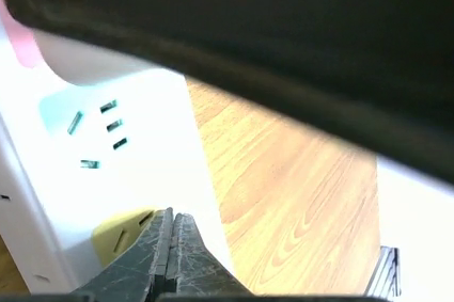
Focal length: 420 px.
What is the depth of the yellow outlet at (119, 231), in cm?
14.4
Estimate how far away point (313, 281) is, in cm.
37.2
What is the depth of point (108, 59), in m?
0.08
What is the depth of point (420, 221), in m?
0.58
